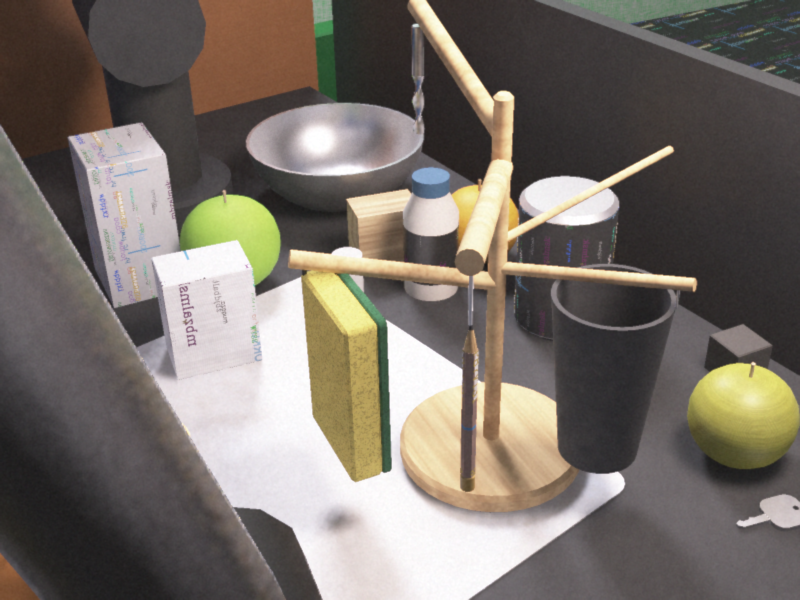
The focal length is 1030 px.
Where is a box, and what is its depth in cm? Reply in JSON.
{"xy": [208, 309], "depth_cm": 74.9}
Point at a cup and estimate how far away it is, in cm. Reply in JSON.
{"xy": [606, 366], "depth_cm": 57.2}
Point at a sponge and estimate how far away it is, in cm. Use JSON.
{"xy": [348, 372], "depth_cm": 56.8}
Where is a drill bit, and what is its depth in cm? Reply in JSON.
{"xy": [418, 76], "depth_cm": 64.6}
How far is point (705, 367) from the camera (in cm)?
77.1
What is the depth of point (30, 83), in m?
1.080
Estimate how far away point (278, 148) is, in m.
1.042
